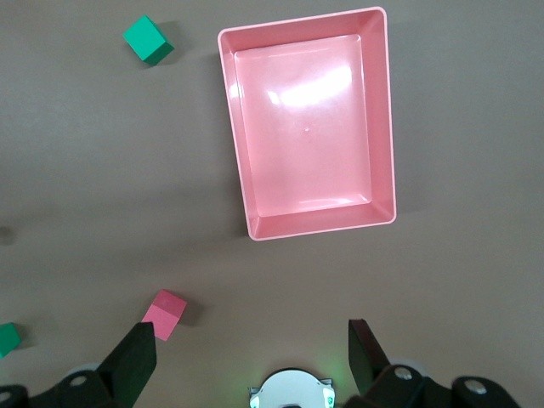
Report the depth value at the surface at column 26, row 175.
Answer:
Roughly 609 millimetres.
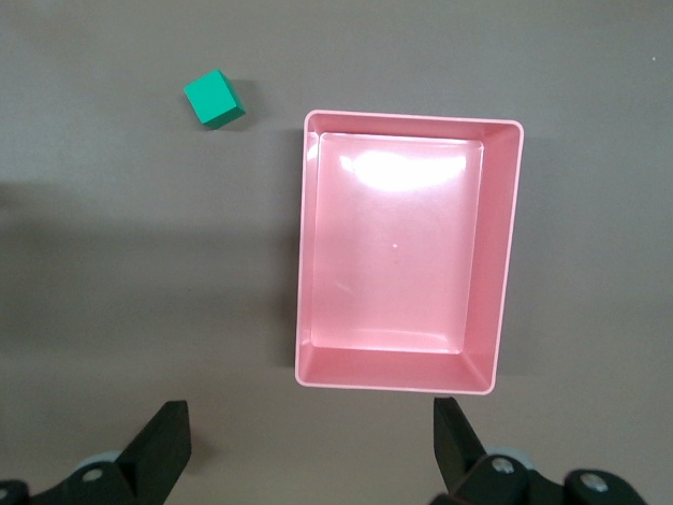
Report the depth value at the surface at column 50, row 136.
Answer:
Roughly 554 millimetres.
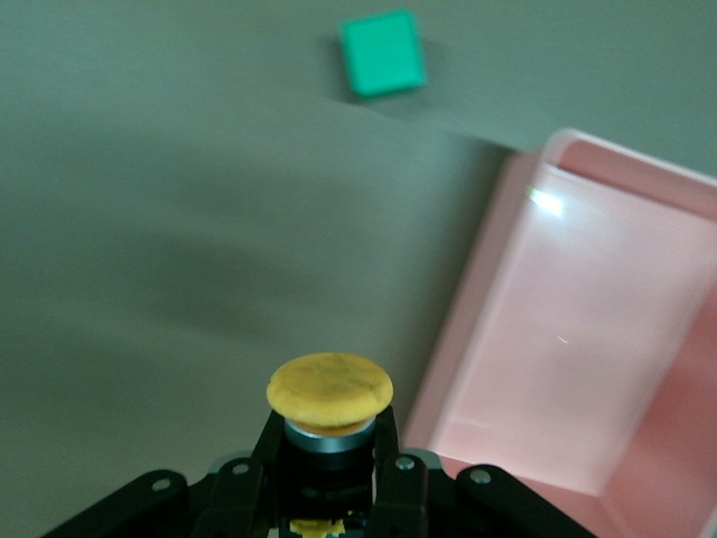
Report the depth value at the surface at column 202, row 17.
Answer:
Roughly 336 millimetres.
